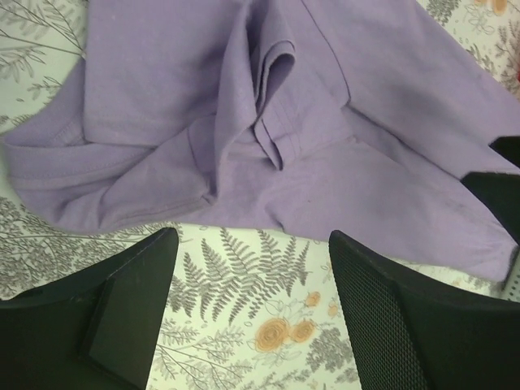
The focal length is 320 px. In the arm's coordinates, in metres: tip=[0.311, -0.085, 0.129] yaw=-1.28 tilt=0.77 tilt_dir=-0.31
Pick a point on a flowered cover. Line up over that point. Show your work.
Flowered cover: at (253, 321)
Where the gripper would land: (211, 209)
Gap right in the picture ≈ 0.064 m
Gap up in the picture ≈ -0.141 m
Picture right, in the arm's axes = (cos(yaw), sin(yaw)) = (cos(-1.28), sin(-1.28)) = (0.287, -0.958)
Picture up, in the arm's axes = (-sin(yaw), cos(yaw)) = (0.958, 0.287)
Move = gap right · picture right + gap up · picture up = 0.064 · (0.287, -0.958) + (-0.141) · (0.958, 0.287) = (-0.117, -0.102) m
New position = tip + move = (0.311, -0.085) + (-0.117, -0.102) = (0.194, -0.187) m
Distance to move = √((-0.117)² + (-0.102)²) = 0.155 m
Lined up to begin with (within 0.02 m)? 0.155 ≥ 0.02, so no
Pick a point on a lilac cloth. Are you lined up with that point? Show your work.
Lilac cloth: at (307, 118)
Where the gripper would land: (211, 209)
Gap right in the picture ≈ 0.091 m
Gap up in the picture ≈ 0.052 m
Picture right, in the arm's axes = (cos(yaw), sin(yaw)) = (cos(-1.28), sin(-1.28)) = (0.287, -0.958)
Picture up, in the arm's axes = (-sin(yaw), cos(yaw)) = (0.958, 0.287)
Move = gap right · picture right + gap up · picture up = 0.091 · (0.287, -0.958) + 0.052 · (0.958, 0.287) = (0.076, -0.072) m
New position = tip + move = (0.311, -0.085) + (0.076, -0.072) = (0.387, -0.157) m
Distance to move = √(0.076² + (-0.072)²) = 0.105 m
Lined up (within 0.02 m)? 0.105 ≥ 0.02, so no
